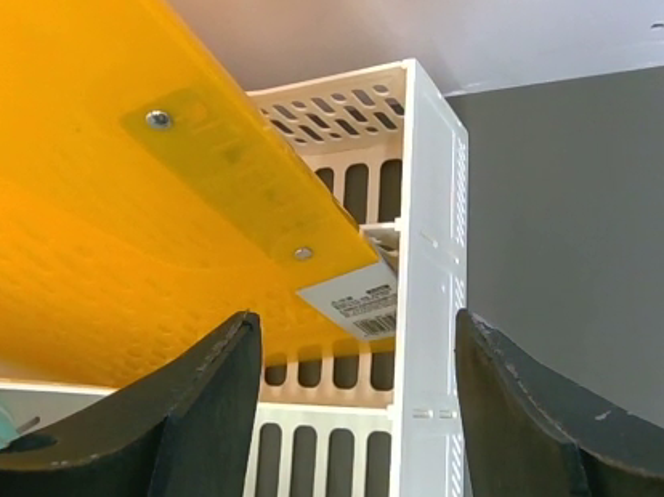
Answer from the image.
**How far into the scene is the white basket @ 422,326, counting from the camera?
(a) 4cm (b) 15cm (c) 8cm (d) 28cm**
d

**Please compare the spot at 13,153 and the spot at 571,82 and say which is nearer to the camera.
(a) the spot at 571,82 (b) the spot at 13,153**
b

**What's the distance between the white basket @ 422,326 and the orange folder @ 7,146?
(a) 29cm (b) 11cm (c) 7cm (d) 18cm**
d

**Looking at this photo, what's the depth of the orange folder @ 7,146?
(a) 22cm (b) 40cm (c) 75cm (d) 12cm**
a

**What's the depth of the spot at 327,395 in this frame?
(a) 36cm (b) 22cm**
a

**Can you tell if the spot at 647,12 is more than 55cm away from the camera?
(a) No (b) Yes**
a

